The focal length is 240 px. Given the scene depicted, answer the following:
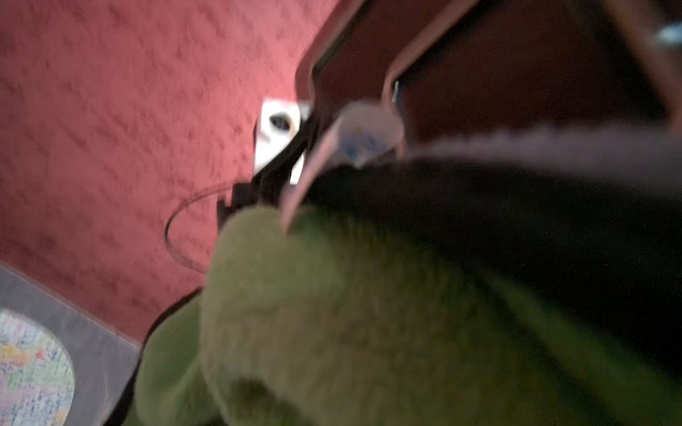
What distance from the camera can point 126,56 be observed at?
485mm

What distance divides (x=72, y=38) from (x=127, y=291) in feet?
1.640

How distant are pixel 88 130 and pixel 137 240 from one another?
230mm

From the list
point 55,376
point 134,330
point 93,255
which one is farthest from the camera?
point 134,330

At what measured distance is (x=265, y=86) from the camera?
578mm

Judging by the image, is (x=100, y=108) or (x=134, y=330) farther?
(x=134, y=330)

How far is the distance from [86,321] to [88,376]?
0.113 meters

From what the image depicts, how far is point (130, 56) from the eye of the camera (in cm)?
48.7

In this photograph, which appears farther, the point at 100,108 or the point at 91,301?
the point at 91,301

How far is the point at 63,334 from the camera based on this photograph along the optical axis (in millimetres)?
428

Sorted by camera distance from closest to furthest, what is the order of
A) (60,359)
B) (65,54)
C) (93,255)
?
(60,359) < (65,54) < (93,255)

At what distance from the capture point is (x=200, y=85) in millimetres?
535

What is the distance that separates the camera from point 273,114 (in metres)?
0.198

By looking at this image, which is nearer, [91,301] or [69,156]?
[69,156]

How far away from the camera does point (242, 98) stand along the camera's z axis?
0.567m

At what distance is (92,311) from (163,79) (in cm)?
51.8

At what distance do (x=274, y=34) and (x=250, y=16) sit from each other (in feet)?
0.193

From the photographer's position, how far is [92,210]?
512 millimetres

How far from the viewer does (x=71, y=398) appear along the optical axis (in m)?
0.368

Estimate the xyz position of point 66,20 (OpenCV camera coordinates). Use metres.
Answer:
(-0.510, -0.335, 0.447)

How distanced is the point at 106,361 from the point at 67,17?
613 mm

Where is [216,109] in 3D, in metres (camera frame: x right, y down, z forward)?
(-0.283, -0.221, 0.553)

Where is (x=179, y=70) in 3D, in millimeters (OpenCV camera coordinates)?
(-345, -286, 517)
